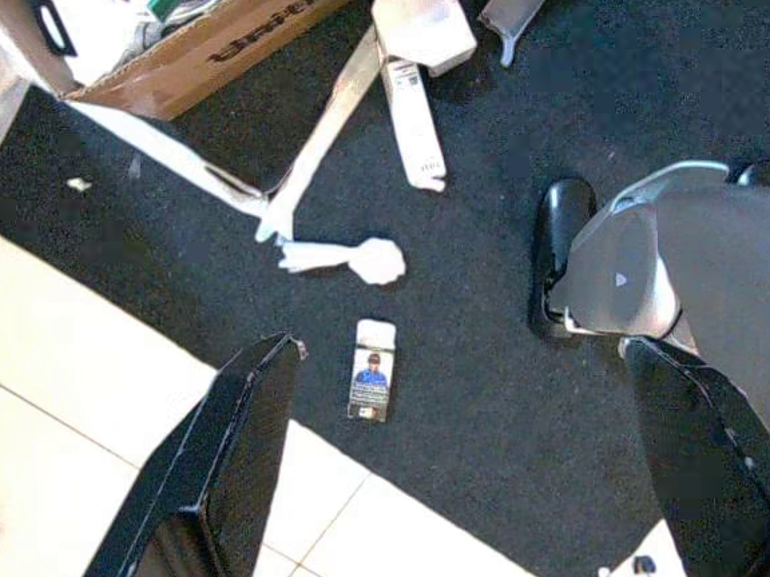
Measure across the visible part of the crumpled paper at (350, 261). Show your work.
True span ≈ 14.5 cm
Edges: (280, 261), (404, 261)
Apparent span = 404 - 280 = 124 px
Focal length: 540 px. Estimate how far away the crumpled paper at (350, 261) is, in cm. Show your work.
Distance = focal length × true span / apparent span = 540 × 14.5 / 124 = 63.1 cm
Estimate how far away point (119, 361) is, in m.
0.67
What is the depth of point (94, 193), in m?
0.62
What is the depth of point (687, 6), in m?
0.59
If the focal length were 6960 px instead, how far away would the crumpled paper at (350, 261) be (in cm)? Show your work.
Distance = focal length × true span / apparent span = 6960 × 14.5 / 124 = 813.9 cm
